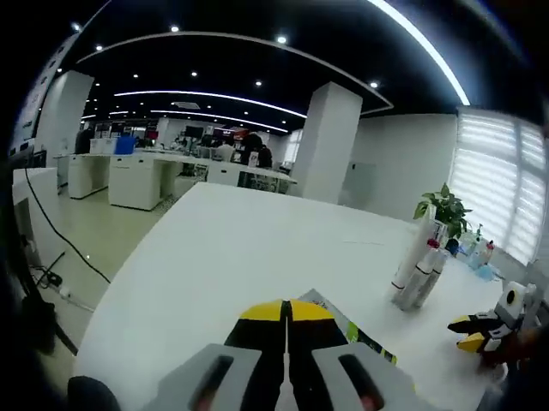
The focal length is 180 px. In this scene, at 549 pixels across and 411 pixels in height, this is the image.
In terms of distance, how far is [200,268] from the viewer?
254 mm

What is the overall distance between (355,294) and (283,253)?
16.8 cm

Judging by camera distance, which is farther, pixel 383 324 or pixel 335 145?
pixel 335 145

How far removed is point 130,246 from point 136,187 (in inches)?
41.39

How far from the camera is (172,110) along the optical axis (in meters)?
4.060

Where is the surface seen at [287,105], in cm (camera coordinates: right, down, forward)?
(14.7, -290.2, 411.1)

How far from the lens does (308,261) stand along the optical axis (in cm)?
36.1

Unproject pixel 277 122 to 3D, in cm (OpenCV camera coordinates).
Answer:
(-14.0, -280.8, 492.0)

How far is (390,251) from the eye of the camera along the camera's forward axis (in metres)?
0.525

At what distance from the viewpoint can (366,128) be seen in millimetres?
3231

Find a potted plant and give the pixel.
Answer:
(444, 210)

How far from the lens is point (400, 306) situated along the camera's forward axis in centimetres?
24.5

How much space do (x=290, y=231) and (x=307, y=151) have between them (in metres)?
2.554

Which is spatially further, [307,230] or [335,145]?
[335,145]

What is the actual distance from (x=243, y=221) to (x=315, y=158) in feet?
7.858

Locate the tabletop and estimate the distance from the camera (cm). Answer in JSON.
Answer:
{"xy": [257, 248], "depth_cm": 36.3}

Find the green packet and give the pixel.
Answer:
(364, 336)

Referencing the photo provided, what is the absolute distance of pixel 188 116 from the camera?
4350 millimetres

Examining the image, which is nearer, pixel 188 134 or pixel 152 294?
pixel 152 294

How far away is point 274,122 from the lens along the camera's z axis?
4.908 metres
